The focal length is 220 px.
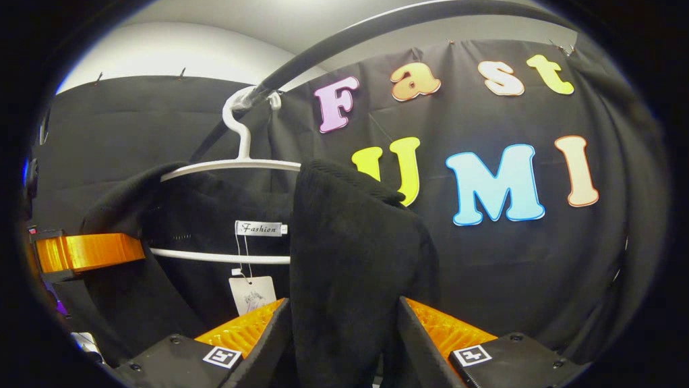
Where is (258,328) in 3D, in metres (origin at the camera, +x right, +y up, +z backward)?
(-0.048, -0.083, -0.090)

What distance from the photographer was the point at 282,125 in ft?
3.89

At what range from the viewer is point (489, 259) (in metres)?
0.62

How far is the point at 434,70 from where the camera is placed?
76.6 cm

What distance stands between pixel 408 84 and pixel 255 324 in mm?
1043

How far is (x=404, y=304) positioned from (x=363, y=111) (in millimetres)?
982

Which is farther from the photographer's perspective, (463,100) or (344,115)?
(344,115)

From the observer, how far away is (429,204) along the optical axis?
2.511 feet

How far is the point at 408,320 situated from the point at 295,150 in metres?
1.13

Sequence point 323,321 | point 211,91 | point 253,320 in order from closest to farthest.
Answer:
point 253,320
point 323,321
point 211,91

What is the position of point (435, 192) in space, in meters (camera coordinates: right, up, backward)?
(0.339, 0.010, -0.757)

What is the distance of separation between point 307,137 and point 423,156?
2.038 feet

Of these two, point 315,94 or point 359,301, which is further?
point 315,94

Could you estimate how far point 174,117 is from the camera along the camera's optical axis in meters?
0.79

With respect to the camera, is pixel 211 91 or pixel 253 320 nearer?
pixel 253 320

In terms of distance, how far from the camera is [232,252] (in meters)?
0.18

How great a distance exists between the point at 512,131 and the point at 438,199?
0.44 meters

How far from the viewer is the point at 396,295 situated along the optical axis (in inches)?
5.35

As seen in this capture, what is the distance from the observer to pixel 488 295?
0.60 m

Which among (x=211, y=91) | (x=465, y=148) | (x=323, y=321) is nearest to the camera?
(x=323, y=321)

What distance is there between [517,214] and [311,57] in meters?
0.80

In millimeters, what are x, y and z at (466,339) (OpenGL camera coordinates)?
(60, -78, -69)

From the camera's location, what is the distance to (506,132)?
616mm
